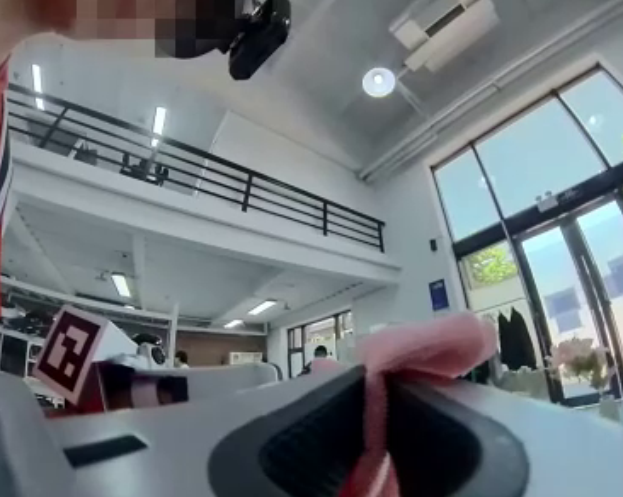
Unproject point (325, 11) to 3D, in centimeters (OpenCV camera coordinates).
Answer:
(0.0, -374.5, 320.7)

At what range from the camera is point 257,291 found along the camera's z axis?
464.0 cm

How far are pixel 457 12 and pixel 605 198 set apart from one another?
306.7 cm

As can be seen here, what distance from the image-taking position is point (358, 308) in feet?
16.202

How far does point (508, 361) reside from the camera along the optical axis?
2323 millimetres

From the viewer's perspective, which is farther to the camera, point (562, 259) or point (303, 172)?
point (303, 172)

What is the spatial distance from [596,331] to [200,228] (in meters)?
4.676

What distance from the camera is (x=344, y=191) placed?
475.5 cm

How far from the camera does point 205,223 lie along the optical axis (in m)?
2.875

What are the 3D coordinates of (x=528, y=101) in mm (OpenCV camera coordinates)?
(3302, -2406, 2735)

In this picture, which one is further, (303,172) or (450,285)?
(303,172)

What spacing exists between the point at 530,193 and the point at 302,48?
4393 millimetres

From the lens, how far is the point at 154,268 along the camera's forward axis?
3.976 meters

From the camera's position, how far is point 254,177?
150.90 inches

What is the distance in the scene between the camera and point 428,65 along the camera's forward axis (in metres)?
3.217

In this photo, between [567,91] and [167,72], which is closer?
[567,91]

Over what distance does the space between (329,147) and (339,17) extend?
2.335 metres

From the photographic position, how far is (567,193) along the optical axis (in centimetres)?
220.8

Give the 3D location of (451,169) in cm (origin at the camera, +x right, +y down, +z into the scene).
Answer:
(249.8, -146.6, 403.2)

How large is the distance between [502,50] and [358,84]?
272.7 centimetres

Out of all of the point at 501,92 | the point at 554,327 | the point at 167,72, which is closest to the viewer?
the point at 554,327

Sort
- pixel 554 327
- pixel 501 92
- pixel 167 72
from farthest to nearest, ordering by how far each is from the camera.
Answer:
pixel 167 72, pixel 501 92, pixel 554 327

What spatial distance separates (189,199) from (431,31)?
11.831 ft
